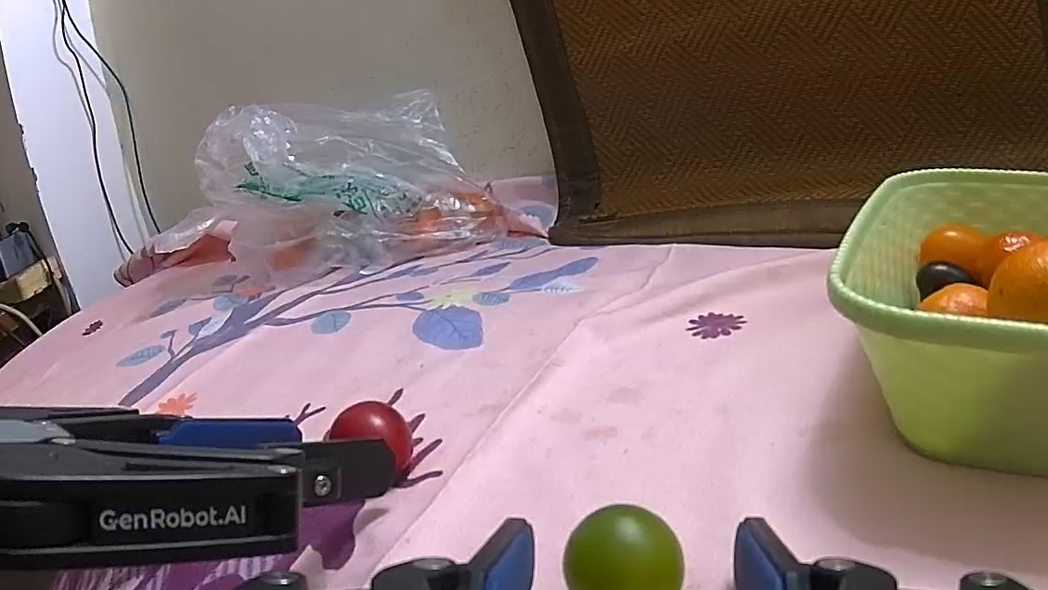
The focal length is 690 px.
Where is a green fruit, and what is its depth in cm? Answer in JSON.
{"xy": [622, 565], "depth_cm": 15.1}
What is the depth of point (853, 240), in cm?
21.6
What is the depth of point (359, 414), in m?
0.23
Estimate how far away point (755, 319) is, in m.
0.30
